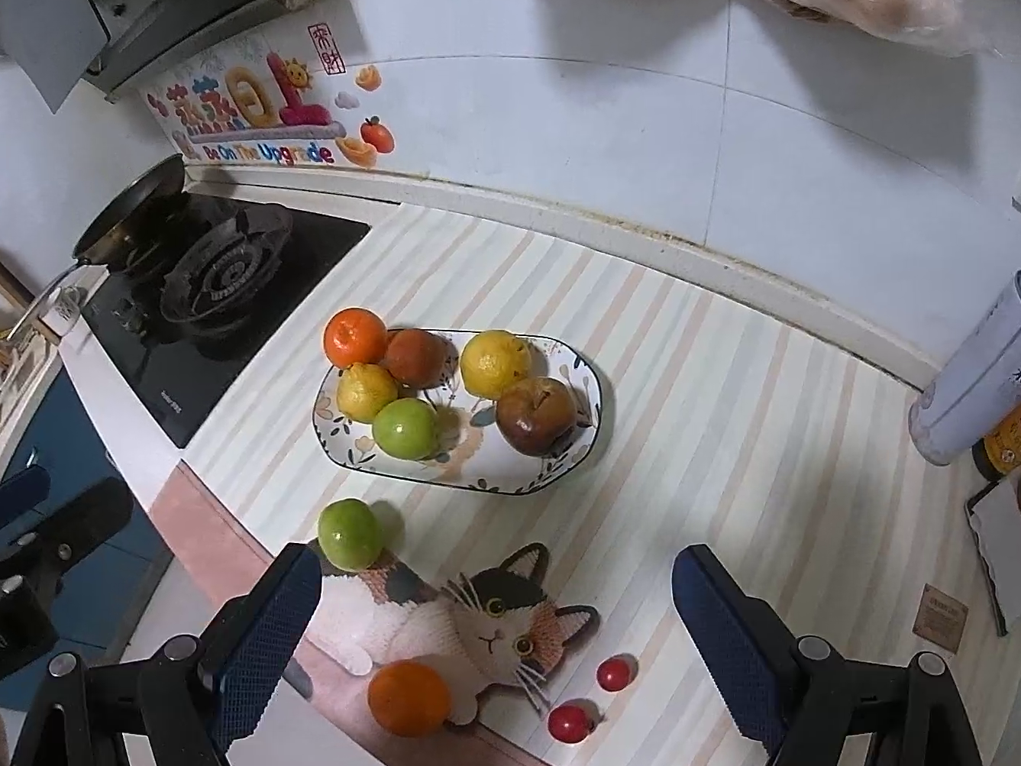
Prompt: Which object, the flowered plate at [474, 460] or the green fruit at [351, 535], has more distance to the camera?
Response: It would be the flowered plate.

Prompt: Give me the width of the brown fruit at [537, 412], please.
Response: That'd be about 6.2 cm.

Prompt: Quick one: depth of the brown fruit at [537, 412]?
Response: The brown fruit at [537, 412] sits about 36.2 cm away.

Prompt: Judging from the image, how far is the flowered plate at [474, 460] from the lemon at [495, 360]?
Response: I get 8.9 cm.

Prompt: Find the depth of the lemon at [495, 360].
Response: I'd say 39.2 cm.

